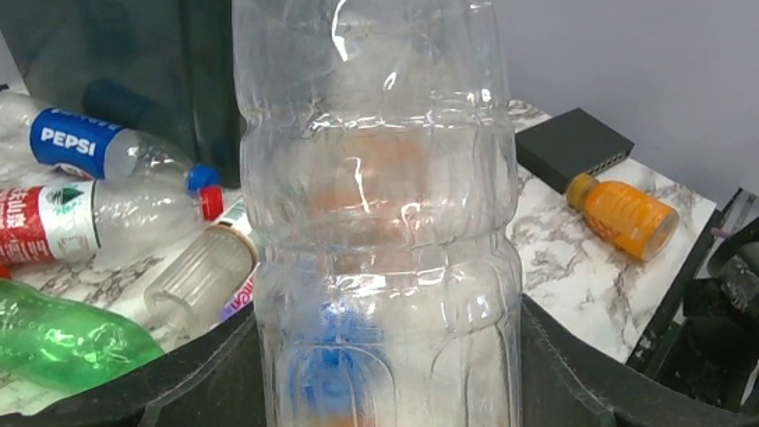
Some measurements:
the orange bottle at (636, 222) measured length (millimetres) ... 123
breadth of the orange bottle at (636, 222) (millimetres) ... 64
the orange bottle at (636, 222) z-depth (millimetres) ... 577
